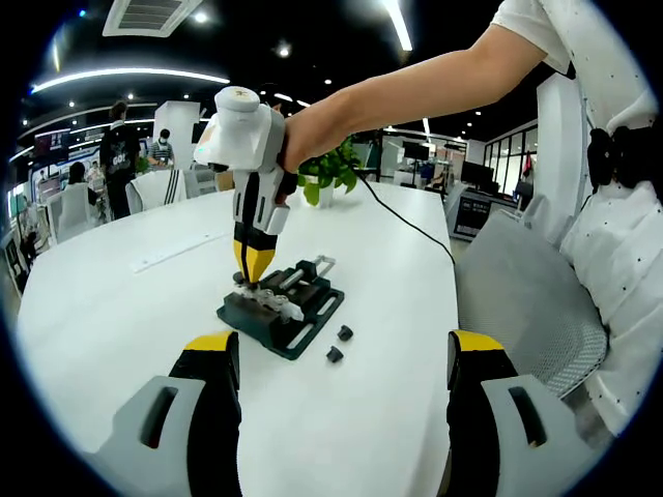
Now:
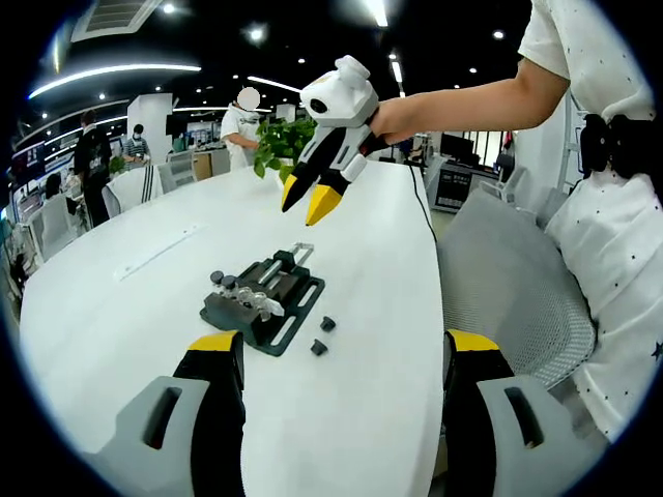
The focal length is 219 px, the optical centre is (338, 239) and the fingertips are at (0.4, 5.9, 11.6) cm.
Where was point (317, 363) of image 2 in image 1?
[331, 368]
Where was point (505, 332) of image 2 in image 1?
[521, 346]
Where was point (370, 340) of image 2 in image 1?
[385, 350]
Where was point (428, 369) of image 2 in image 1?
[433, 373]
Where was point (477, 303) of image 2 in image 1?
[493, 319]
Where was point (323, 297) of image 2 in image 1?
[342, 308]
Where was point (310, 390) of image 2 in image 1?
[321, 394]
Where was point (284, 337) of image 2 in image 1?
[301, 342]
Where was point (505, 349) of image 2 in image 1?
[520, 361]
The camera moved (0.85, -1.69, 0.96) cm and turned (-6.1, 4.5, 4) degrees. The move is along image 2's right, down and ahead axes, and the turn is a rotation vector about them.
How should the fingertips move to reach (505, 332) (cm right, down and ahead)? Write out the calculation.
Same point in image 1: (521, 346)
Lens distortion: too large to triangulate
Depth by eye ~ 18.5 cm
Right of the camera ~ 19.6 cm
Down from the camera ~ 11.0 cm
From the fingertips = (right, down, depth) - fingertips = (19.6, 11.0, 18.5) - (0.4, 5.9, 11.6) = (19.2, 5.1, 6.9) cm
If I closed now, would that point be between the fingertips? no
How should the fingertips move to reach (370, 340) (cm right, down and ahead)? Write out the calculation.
Same point in image 1: (385, 350)
Lens distortion: too large to triangulate
Depth by eye ~ 25.0 cm
Right of the camera ~ 3.9 cm
Down from the camera ~ 12.5 cm
From the fingertips = (right, down, depth) - fingertips = (3.9, 12.5, 25.0) - (0.4, 5.9, 11.6) = (3.5, 6.6, 13.4) cm
If I closed now, would that point be between the fingertips? no
